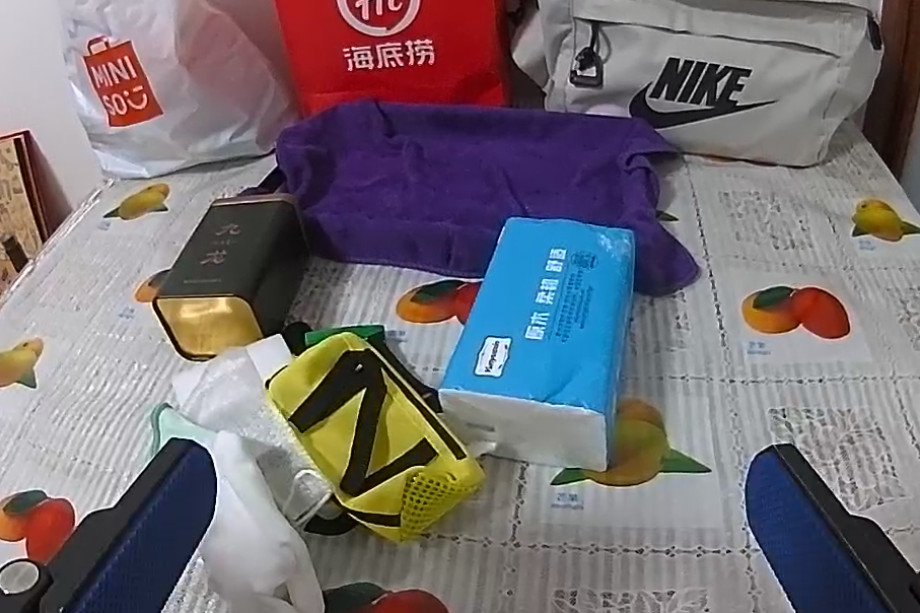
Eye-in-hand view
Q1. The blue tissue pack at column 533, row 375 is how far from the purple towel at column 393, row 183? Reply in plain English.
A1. Around 12.4 inches.

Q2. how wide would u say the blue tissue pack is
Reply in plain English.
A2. I'd put it at 3.5 inches.

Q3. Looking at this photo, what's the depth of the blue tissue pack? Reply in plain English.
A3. Maybe 12.5 inches.

